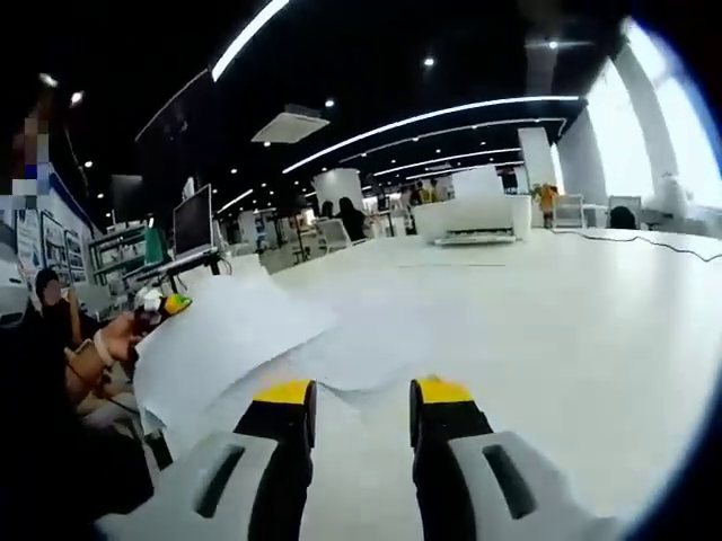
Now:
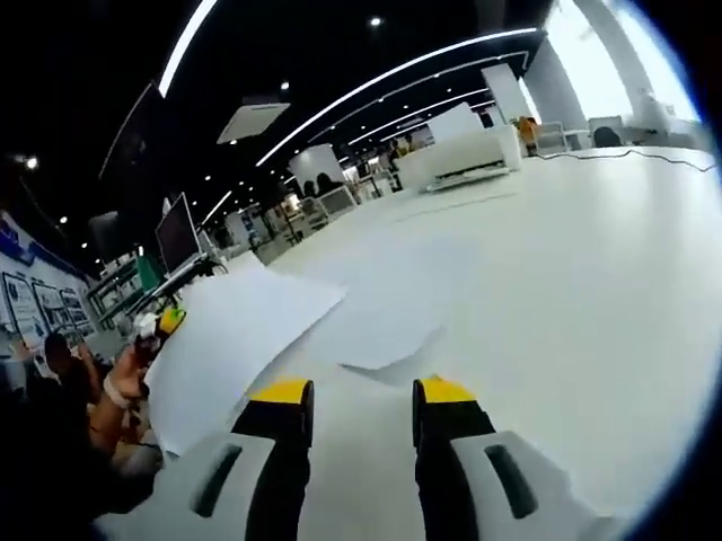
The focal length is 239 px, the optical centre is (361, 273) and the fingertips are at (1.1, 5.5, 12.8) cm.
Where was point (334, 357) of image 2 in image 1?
[318, 373]
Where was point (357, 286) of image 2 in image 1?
[349, 321]
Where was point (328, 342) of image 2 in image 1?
[314, 361]
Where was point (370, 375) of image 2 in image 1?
[340, 396]
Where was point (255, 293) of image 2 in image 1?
[257, 304]
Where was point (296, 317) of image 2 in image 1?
[288, 331]
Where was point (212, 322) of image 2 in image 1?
[213, 317]
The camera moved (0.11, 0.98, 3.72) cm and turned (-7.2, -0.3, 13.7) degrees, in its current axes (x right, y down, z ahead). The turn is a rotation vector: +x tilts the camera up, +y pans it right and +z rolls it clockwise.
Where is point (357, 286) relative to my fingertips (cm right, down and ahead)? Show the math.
In image 1: (349, 321)
Lens distortion: small
With the camera's turn undone = (349, 321) rotated by (7.2, 0.3, -13.7) degrees = (358, 292)
Shift in y = 292 - 286 = 6 px, too small to triangulate
Depth ~ 29.9 cm
Right of the camera = (x - centre x) * depth / focal length = (357 - 361) * 29.9 / 239 = -0.5 cm
Down from the camera = (y - centre y) * depth / focal length = (286 - 273) * 29.9 / 239 = 1.6 cm
From the fingertips = (right, down, depth) - fingertips = (-0.5, 1.6, 29.9) - (1.1, 5.5, 12.8) = (-1.6, -3.9, 17.1) cm
Would closing now pinch that exact spot? no
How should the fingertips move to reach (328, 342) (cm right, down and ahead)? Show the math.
In image 1: (314, 361)
Lens distortion: small
With the camera's turn undone = (314, 361) rotated by (7.2, 0.3, -13.7) degrees = (335, 336)
Shift in x = 335 - 328 = 7 px, too small to triangulate
Depth ~ 21.0 cm
Right of the camera ~ -3.0 cm
Down from the camera ~ 6.2 cm
From the fingertips = (right, down, depth) - fingertips = (-3.0, 6.2, 21.0) - (1.1, 5.5, 12.8) = (-4.1, 0.7, 8.2) cm
Would closing now pinch that exact spot? no
